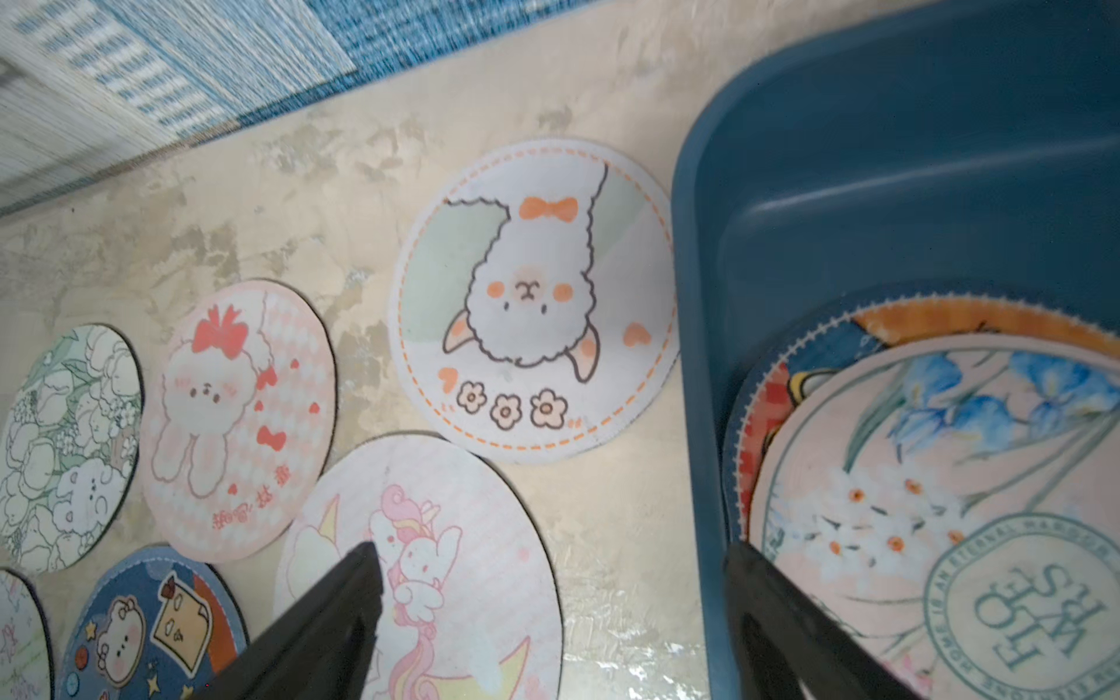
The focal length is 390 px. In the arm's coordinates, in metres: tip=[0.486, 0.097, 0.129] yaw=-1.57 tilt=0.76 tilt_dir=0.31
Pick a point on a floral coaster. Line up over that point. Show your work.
Floral coaster: at (940, 485)
Spot straight below the gripper: (615, 512)
Offset right in the picture ≈ 0.126 m
Offset up in the picture ≈ 0.016 m
Picture right, in the arm's axes = (cos(yaw), sin(yaw)) = (cos(-1.57), sin(-1.57)) = (0.001, -1.000)
Picture up, in the arm's axes = (-sin(yaw), cos(yaw)) = (1.000, 0.001)
Move = offset right * picture right + offset up * picture up = 0.126 * (0.001, -1.000) + 0.016 * (1.000, 0.001) = (0.016, -0.126) m
Goal = tip + move = (0.486, 0.097) + (0.016, -0.126) = (0.502, -0.029) m
Distance to move = sqrt(0.016^2 + (-0.126)^2) = 0.127 m
Lined up already (within 0.02 m)? 0.127 >= 0.02, so no
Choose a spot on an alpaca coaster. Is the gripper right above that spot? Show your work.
Alpaca coaster: at (534, 297)
Spot straight below the gripper: (615, 512)
Offset right in the picture ≈ -0.043 m
Offset up in the picture ≈ 0.107 m
Picture right, in the arm's axes = (cos(yaw), sin(yaw)) = (cos(-1.57), sin(-1.57)) = (0.001, -1.000)
Picture up, in the arm's axes = (-sin(yaw), cos(yaw)) = (1.000, 0.001)
Move = offset right * picture right + offset up * picture up = -0.043 * (0.001, -1.000) + 0.107 * (1.000, 0.001) = (0.107, 0.043) m
Goal = tip + move = (0.486, 0.097) + (0.107, 0.043) = (0.593, 0.140) m
Distance to move = sqrt(0.107^2 + 0.043^2) = 0.115 m
Lined up (within 0.02 m)? 0.115 >= 0.02, so no
